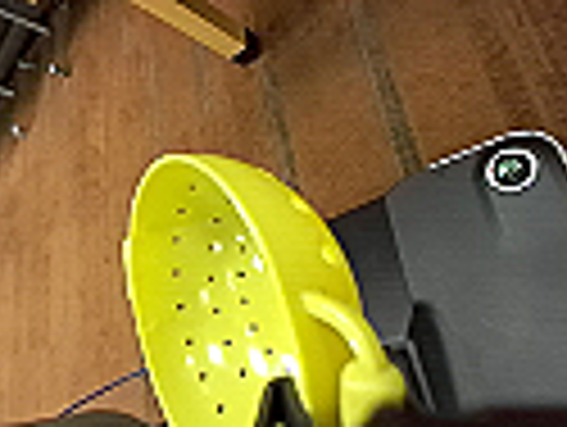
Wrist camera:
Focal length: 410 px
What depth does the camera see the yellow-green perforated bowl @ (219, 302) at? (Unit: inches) 8.2 inches from the camera.
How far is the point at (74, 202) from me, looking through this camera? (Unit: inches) Roughly 79.5 inches.
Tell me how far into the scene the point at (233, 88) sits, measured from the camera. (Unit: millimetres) Somewhere near 1339 millimetres.
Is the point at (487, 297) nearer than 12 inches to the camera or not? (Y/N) N
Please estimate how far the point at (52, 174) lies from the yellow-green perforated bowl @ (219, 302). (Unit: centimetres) Straight line: 248.1 centimetres.
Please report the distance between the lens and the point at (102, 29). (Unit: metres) Close to 2.132 metres.
